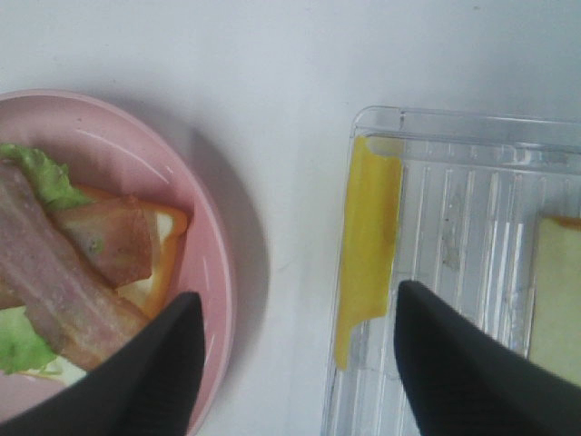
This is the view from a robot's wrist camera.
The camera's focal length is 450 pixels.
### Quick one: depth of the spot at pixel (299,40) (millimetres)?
Roughly 242 mm.

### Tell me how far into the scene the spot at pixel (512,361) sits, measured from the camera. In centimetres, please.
The spot at pixel (512,361) sits about 8.1 cm away.

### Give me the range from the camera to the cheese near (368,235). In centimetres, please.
Estimated at 21.7 cm.

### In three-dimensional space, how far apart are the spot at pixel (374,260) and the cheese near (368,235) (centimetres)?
1.3 cm or so.

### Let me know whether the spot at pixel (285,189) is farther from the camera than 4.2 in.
yes

